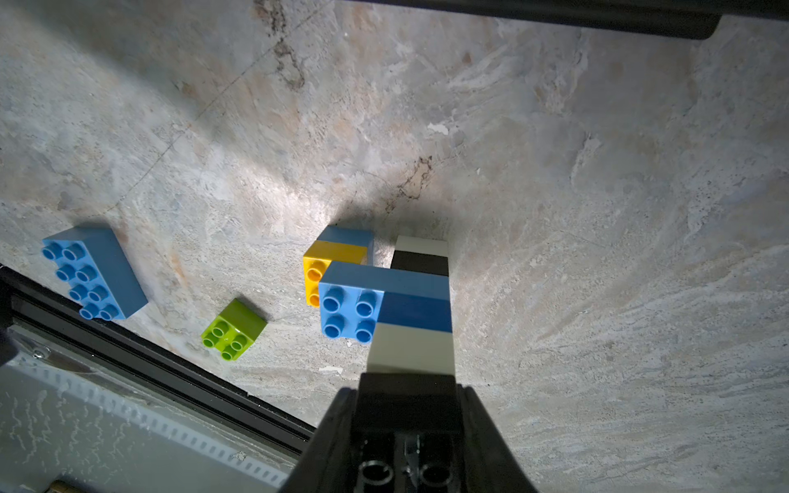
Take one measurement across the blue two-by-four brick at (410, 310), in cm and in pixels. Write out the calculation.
True span ≈ 2.8 cm
Opposite edges: (381, 307), (450, 316)
Span in pixels = √((450 − 381)² + (316 − 307)²) = 70 px
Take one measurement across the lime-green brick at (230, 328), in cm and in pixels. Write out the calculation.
True span ≈ 3.2 cm
Opposite edges: (216, 317), (250, 345)
Span in pixels = √((250 − 216)² + (345 − 317)²) = 44 px
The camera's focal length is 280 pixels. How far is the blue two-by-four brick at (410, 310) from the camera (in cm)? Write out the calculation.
Depth = focal length × true span ÷ span in pixels = 280 × 2.8 ÷ 70 = 11.2 cm
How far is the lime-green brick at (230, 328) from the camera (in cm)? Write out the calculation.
Depth = focal length × true span ÷ span in pixels = 280 × 3.2 ÷ 44 = 20.4 cm
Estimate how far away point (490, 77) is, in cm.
14.3
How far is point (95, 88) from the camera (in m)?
0.16
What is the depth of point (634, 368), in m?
0.23
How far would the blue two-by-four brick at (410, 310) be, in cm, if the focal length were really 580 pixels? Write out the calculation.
Depth = focal length × true span ÷ span in pixels = 580 × 2.8 ÷ 70 = 23.2 cm
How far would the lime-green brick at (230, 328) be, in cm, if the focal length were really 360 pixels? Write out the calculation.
Depth = focal length × true span ÷ span in pixels = 360 × 3.2 ÷ 44 = 26.2 cm
